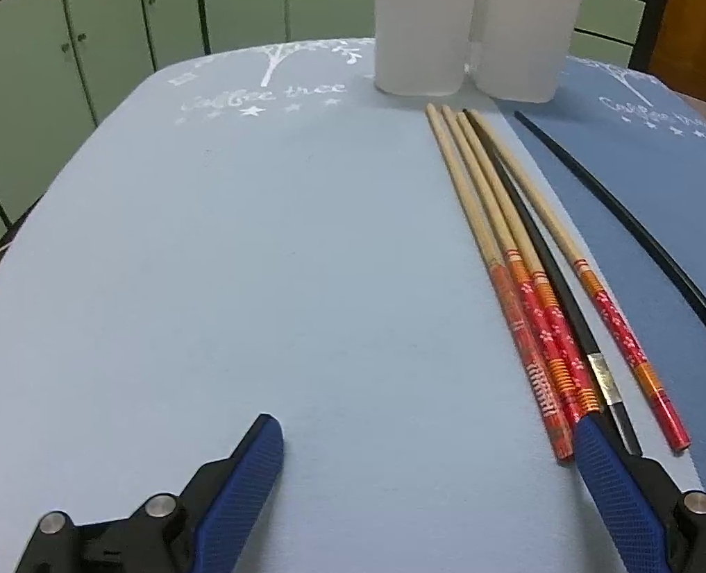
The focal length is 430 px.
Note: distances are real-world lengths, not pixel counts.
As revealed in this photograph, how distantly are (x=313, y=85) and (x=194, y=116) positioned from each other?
0.309 ft

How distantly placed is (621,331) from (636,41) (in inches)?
76.33

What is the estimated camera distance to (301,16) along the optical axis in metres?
1.691

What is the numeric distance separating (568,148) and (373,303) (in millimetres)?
175

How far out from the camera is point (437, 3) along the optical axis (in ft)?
0.759

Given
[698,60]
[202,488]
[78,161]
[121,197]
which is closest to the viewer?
[202,488]

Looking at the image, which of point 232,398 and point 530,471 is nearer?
point 530,471

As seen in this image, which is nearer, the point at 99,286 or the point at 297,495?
the point at 297,495

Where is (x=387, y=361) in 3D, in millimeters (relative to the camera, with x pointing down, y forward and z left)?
(25, 140, -11)

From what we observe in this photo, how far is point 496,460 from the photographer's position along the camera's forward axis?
113mm

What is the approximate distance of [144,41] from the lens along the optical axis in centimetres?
143.3

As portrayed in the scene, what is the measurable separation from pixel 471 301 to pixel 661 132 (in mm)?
262

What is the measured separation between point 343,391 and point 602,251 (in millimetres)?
132

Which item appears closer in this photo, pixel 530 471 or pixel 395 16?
pixel 530 471

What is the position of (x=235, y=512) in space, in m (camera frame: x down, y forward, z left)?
(0.050, 0.084, 0.029)

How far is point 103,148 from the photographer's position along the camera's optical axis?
272 mm

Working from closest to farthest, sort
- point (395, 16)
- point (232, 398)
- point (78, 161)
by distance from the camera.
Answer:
1. point (232, 398)
2. point (395, 16)
3. point (78, 161)

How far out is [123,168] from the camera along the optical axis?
0.246 m

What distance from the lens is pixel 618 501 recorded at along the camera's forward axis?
7.2 cm

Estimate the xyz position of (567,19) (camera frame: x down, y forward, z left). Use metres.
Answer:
(-0.195, 0.231, -0.142)

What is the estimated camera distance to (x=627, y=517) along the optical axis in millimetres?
66

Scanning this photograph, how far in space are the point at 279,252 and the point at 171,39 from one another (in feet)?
6.564

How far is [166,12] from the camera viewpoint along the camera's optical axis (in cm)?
149.4
